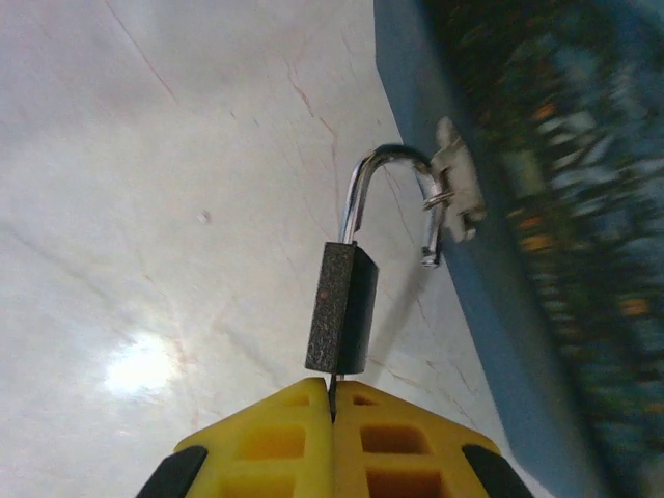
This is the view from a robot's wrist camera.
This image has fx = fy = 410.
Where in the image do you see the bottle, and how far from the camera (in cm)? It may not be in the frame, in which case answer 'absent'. absent
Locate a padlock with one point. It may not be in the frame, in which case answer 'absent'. (340, 310)
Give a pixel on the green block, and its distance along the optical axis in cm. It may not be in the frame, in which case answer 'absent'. absent
